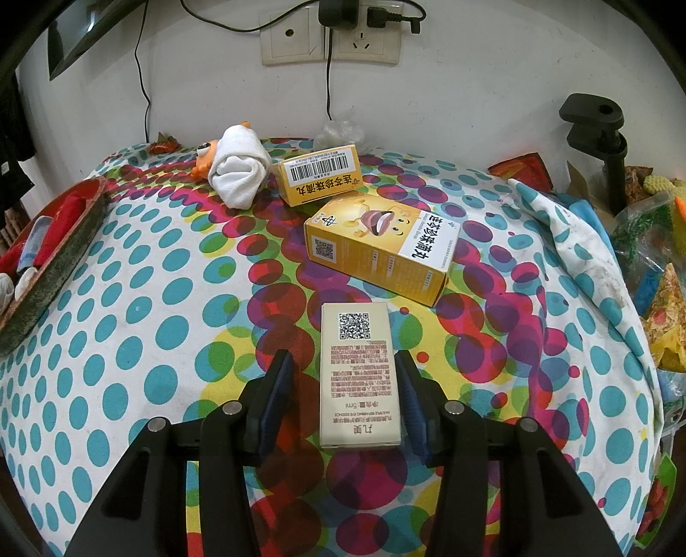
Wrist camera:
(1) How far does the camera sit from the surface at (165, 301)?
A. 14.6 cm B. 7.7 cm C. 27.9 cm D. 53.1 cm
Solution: A
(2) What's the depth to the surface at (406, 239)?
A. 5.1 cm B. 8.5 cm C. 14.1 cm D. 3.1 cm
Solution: C
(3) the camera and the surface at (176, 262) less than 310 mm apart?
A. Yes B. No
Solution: A
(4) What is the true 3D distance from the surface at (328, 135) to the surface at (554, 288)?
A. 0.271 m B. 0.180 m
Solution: A
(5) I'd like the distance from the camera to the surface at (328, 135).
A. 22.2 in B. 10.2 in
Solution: B
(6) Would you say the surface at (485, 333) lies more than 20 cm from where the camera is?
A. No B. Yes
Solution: A
